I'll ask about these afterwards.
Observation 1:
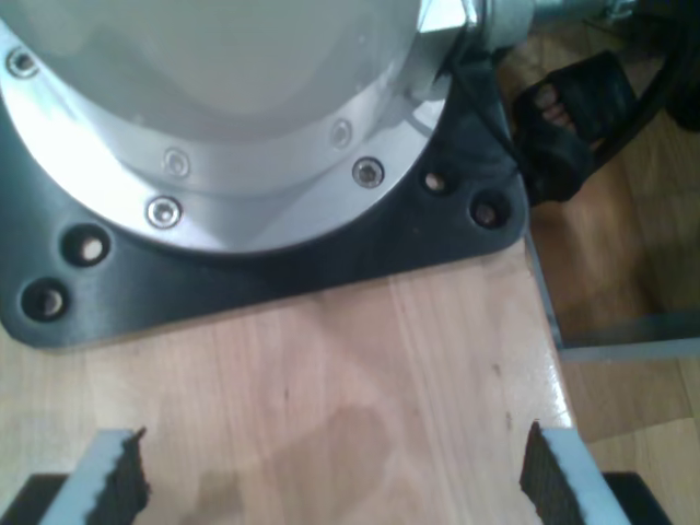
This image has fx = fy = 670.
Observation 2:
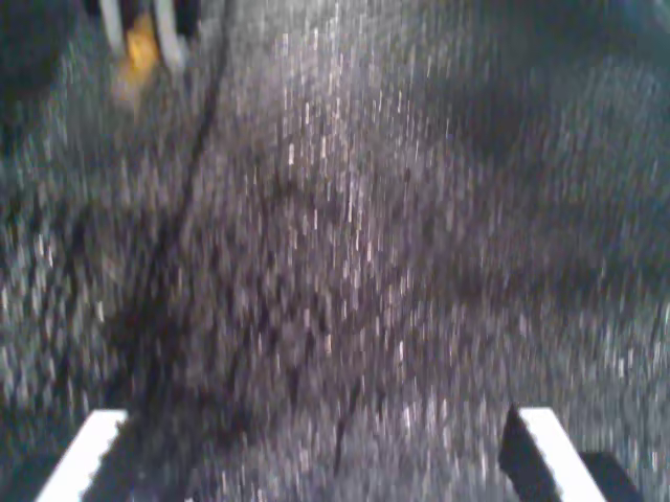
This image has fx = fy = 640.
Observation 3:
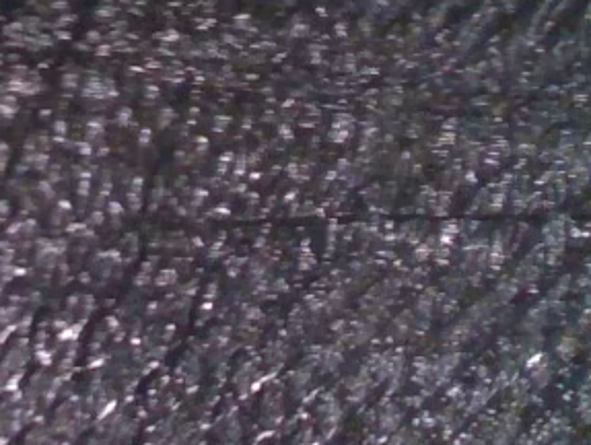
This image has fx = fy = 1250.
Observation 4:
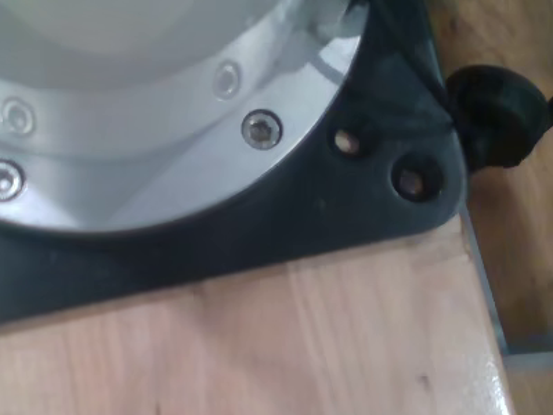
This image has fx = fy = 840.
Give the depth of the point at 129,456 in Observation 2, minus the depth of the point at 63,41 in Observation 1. 4.7cm
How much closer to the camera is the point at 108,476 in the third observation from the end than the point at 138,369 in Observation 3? 18.8cm
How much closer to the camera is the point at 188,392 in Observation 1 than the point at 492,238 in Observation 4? 92.2cm
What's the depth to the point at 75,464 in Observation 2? 10.8cm
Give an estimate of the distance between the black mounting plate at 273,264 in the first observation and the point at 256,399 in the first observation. 4.1cm
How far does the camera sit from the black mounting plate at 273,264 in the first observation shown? 16.7cm
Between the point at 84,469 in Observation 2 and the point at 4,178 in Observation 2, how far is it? 34.1cm
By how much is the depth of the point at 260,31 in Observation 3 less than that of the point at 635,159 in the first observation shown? 79.9cm
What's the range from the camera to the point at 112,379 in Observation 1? 17.9cm
